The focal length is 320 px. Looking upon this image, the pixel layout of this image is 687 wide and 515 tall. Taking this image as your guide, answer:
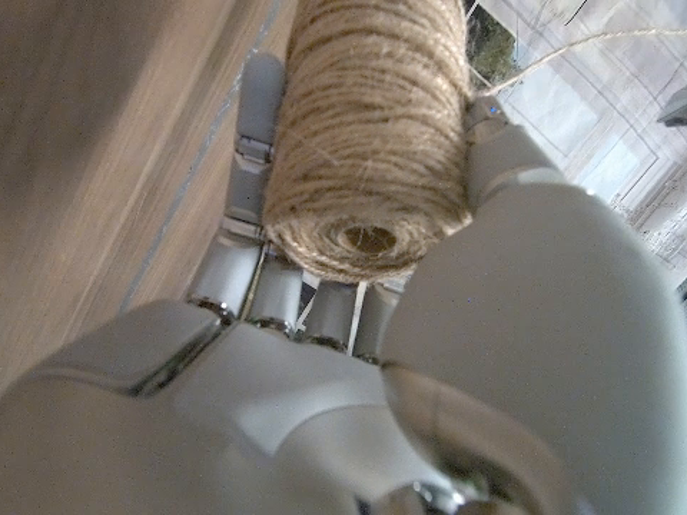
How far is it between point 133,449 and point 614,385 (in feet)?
0.229

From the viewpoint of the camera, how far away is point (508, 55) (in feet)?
1.750

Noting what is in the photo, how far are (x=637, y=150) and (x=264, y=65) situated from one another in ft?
2.443

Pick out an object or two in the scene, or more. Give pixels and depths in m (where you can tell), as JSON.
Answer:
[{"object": "strand", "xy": [577, 43]}, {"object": "spool", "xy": [369, 136], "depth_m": 0.087}]

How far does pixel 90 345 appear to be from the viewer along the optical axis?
0.207 feet

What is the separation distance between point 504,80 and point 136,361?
0.645 meters

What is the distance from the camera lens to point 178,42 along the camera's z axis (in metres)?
0.201

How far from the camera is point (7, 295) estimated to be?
188mm

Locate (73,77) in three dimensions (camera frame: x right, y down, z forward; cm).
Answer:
(-12.0, -7.4, 14.9)

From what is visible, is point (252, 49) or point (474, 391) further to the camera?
point (252, 49)

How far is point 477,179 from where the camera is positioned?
3.47 inches

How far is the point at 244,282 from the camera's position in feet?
0.344

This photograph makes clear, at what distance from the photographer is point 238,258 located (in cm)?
10.6

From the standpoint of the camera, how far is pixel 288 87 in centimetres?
10.3

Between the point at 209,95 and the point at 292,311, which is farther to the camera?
the point at 209,95

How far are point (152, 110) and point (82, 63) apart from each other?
0.068m

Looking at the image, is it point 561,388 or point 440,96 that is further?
point 440,96

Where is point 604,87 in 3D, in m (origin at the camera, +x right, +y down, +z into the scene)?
(0.452, -0.270, 0.542)
